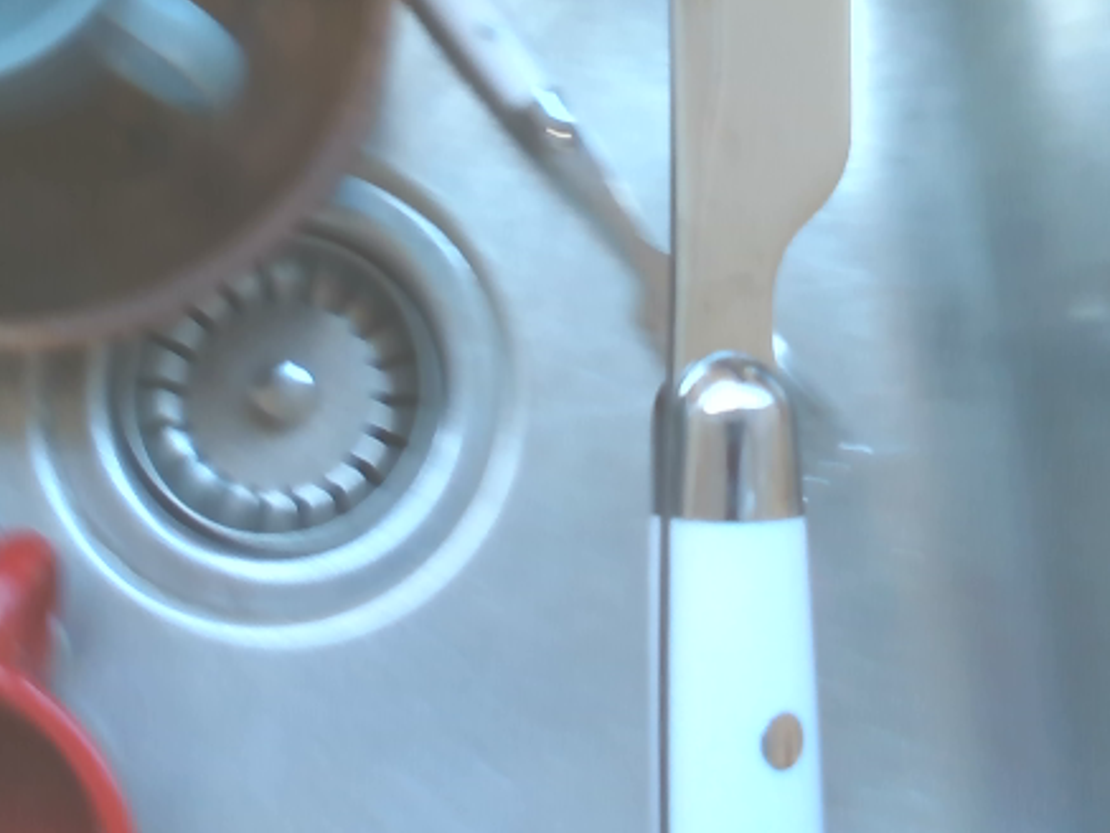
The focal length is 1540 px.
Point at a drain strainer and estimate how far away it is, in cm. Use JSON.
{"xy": [280, 399], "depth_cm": 38.3}
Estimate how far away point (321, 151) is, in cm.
33.1
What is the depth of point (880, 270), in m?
0.38
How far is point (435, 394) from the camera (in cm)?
38.2
